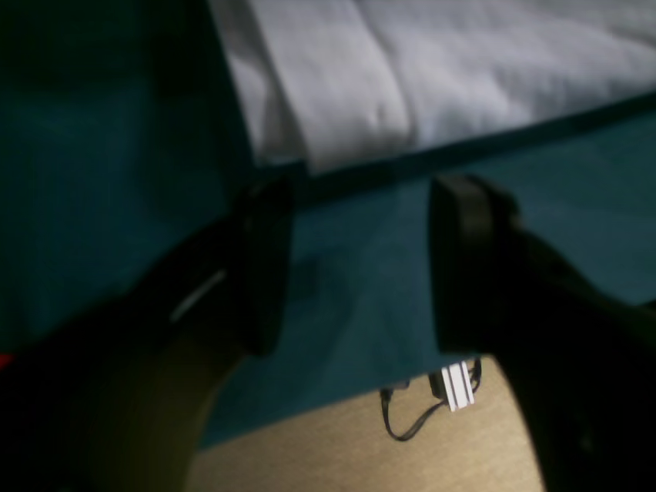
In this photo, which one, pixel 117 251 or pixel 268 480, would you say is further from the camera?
pixel 268 480

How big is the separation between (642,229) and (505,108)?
0.074m

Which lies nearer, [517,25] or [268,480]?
[517,25]

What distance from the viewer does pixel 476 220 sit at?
8.0 centimetres

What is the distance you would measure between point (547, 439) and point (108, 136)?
0.126 meters

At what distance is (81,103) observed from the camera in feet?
0.384

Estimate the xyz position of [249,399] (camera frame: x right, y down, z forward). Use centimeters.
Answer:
(-2.4, 4.7, 13.2)

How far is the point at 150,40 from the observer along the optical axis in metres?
0.117

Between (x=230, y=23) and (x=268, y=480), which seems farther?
(x=268, y=480)

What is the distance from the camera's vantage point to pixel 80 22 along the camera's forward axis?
0.377 feet

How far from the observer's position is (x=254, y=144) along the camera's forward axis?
11.2 cm

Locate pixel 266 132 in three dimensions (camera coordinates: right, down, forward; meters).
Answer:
(-0.016, -0.030, 0.112)

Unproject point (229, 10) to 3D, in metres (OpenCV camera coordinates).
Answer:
(-0.025, -0.060, 0.109)

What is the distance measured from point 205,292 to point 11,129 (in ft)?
0.261

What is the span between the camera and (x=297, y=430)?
99.5 centimetres

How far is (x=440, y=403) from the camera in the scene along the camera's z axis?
102.1 cm

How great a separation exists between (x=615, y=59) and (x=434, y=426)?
1050mm

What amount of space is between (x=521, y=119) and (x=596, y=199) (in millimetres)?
43

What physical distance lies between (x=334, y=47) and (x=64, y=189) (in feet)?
0.267

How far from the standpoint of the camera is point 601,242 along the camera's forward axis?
0.142m

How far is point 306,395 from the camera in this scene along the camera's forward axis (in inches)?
5.30
